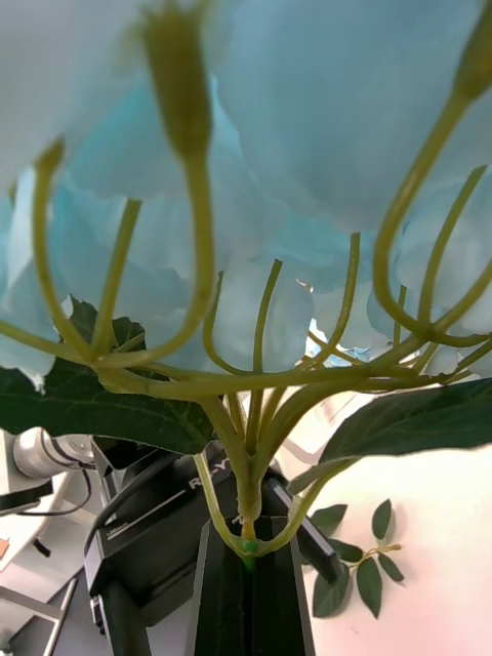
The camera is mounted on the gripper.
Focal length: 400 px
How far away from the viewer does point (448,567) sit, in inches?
15.4 inches
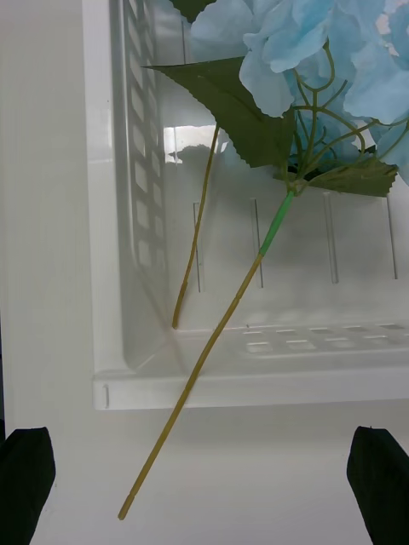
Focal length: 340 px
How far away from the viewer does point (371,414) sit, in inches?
10.4 inches
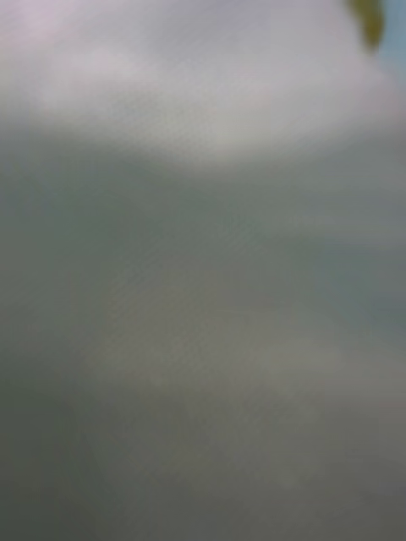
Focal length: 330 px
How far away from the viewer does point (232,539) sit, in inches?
10.7 inches
